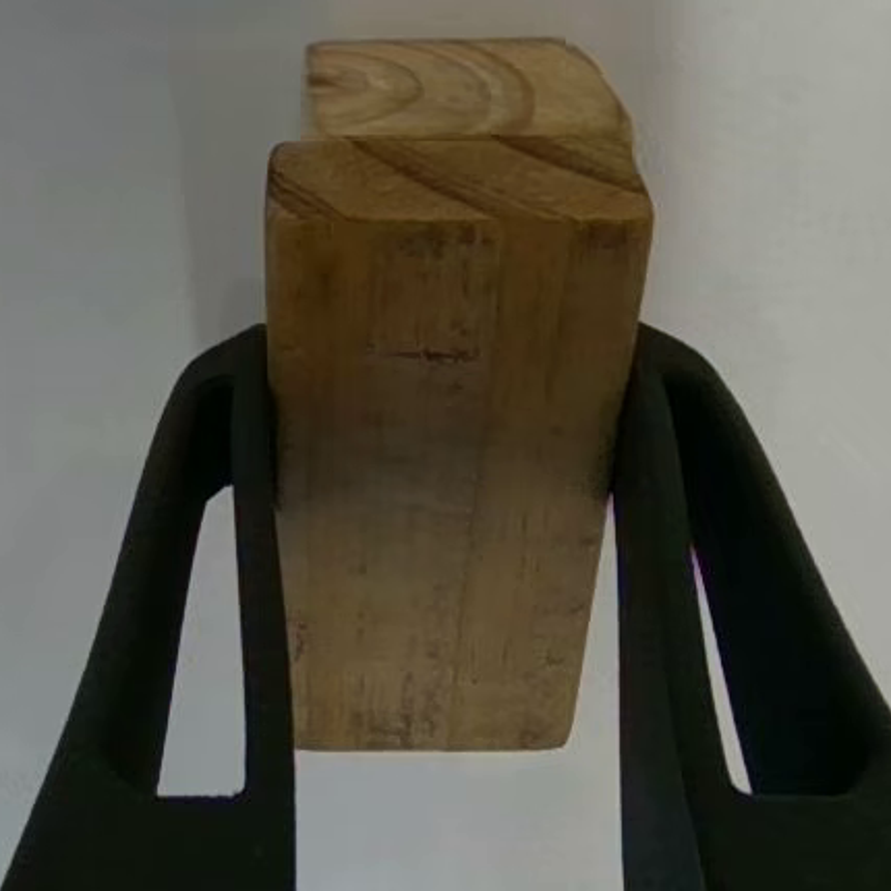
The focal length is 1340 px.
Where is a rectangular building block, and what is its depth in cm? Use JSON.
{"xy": [452, 473], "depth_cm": 12.4}
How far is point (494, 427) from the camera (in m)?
0.121
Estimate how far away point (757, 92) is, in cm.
14.7
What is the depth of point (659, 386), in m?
0.120
